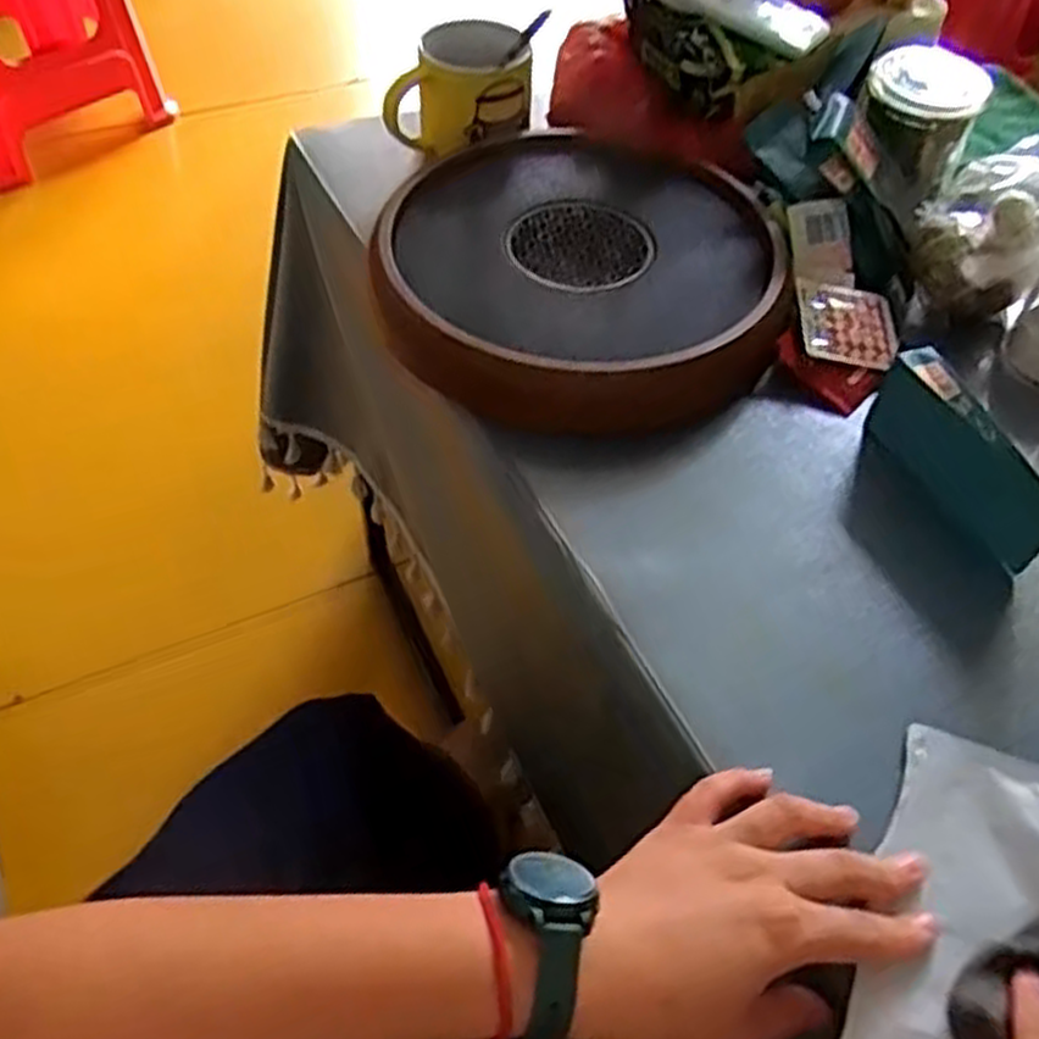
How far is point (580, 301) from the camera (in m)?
0.619
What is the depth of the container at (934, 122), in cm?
67.8
